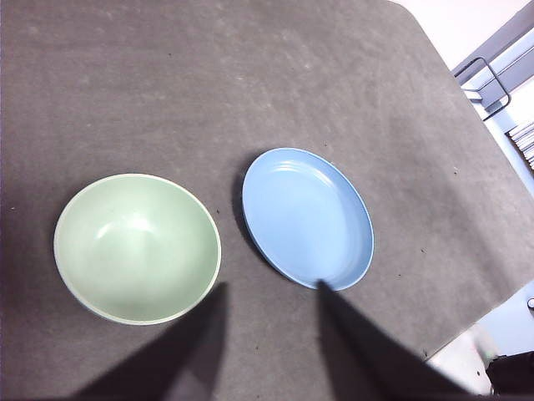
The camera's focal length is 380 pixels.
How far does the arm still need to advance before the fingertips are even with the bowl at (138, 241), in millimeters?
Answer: About 228 millimeters, forward only.
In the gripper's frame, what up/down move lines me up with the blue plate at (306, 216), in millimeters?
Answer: Move 124 millimeters down.
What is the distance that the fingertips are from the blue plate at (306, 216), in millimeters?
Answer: Close to 380 millimeters.
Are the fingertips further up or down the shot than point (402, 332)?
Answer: The fingertips are further up in the shot.
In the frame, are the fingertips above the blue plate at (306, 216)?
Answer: No.
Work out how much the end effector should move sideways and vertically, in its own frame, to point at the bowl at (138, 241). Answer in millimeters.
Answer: The gripper should go 133 millimeters to the left and 96 millimeters down.
